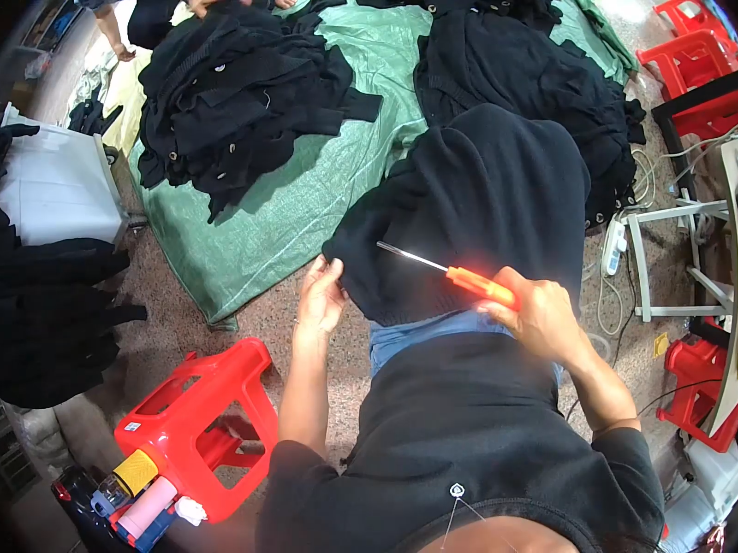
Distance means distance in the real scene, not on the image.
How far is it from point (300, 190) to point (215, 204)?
0.277 metres

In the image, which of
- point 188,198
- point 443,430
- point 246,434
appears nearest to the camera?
point 443,430

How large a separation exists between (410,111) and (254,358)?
0.842 meters

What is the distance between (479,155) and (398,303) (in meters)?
0.235

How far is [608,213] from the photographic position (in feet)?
1.929

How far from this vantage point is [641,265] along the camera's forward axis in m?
0.571

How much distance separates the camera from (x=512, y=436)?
20.2cm

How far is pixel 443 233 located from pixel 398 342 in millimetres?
171

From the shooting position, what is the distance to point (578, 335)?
0.782 feet

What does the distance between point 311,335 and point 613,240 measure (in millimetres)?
862

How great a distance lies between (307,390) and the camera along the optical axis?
0.390 meters

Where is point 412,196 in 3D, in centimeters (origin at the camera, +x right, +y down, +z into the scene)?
(6.5, -12.2, 41.6)

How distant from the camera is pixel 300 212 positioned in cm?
77.5

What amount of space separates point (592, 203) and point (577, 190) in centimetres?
39.8

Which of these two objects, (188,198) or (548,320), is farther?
(188,198)

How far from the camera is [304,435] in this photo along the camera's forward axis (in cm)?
35.2

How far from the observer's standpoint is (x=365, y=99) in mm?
687

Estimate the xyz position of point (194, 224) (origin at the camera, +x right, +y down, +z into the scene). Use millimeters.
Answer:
(-586, -176, 808)

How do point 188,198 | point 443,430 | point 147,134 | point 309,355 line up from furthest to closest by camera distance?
point 188,198 → point 147,134 → point 309,355 → point 443,430

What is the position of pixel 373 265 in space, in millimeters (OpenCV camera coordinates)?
(7, -18, 447)

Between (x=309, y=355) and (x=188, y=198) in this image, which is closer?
(x=309, y=355)

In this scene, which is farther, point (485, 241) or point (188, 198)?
point (188, 198)

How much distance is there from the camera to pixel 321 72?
0.647 m
